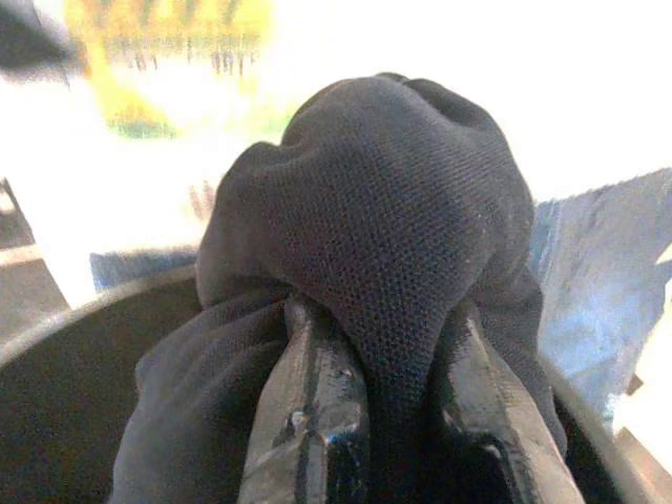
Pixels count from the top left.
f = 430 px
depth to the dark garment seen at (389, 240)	3 in
